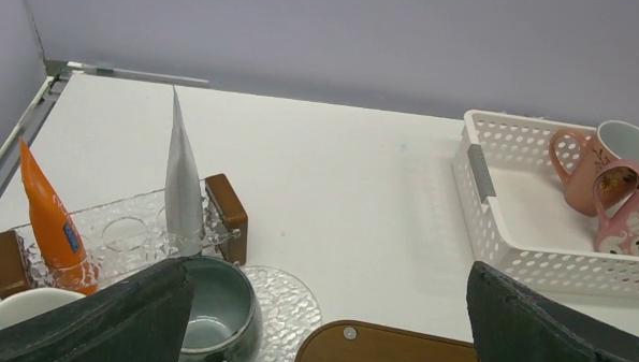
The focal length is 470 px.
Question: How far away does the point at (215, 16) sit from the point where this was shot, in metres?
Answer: Close to 0.615 metres.

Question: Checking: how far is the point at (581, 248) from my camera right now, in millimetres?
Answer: Depth: 540 millimetres.

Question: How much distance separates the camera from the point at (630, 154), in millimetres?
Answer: Close to 537 millimetres.

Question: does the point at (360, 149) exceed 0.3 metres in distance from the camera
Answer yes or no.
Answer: yes

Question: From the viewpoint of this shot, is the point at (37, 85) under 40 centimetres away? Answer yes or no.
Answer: no

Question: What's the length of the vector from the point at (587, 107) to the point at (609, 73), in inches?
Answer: About 2.4 inches, straight-line.

